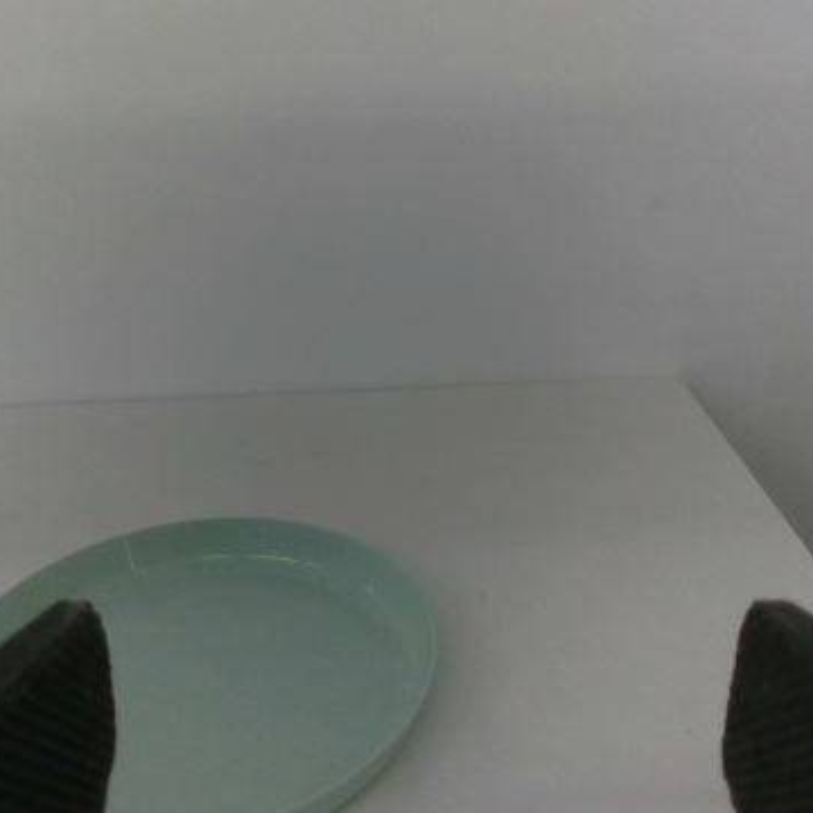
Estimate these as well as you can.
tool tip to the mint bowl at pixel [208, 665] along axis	9.8 inches
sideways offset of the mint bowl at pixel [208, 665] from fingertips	left by 2.8 inches
